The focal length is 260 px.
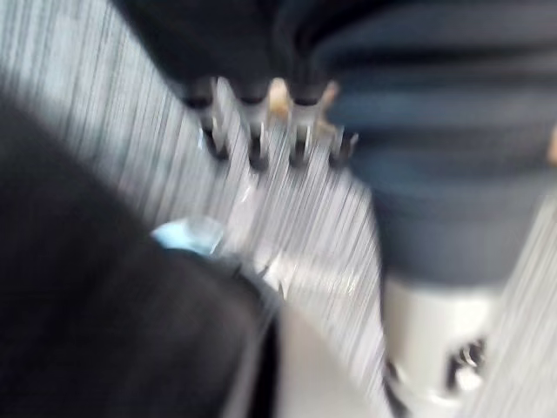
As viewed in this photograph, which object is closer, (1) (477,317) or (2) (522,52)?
(2) (522,52)

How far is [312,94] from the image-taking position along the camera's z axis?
110 mm

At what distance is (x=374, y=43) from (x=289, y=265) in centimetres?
65.5

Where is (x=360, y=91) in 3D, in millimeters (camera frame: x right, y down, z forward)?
(24, -41, 86)

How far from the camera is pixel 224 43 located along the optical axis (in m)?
0.08

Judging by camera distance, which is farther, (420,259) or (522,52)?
(420,259)

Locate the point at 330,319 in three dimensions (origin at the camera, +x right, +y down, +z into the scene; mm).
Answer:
(138, 316, 821)

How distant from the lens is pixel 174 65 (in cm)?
9.5

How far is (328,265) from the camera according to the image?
0.77 metres

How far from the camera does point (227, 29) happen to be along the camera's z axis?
0.07 m

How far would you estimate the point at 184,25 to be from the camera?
0.216 ft

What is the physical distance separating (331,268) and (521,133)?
2.335ft

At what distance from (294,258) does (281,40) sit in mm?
657

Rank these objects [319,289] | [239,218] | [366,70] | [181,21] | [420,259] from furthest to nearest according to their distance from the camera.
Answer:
1. [319,289]
2. [239,218]
3. [420,259]
4. [366,70]
5. [181,21]

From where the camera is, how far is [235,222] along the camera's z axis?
2.014 feet

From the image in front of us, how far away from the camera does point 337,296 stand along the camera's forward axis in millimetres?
811

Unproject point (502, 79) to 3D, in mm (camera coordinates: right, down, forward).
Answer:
(64, -40, 77)

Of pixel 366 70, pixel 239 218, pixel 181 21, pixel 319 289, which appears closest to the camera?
pixel 181 21

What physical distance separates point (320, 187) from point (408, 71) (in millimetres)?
612

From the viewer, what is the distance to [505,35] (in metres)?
0.07

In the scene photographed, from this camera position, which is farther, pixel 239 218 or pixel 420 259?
pixel 239 218

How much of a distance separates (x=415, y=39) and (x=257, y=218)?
0.57m

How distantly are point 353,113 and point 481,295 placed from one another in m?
0.11
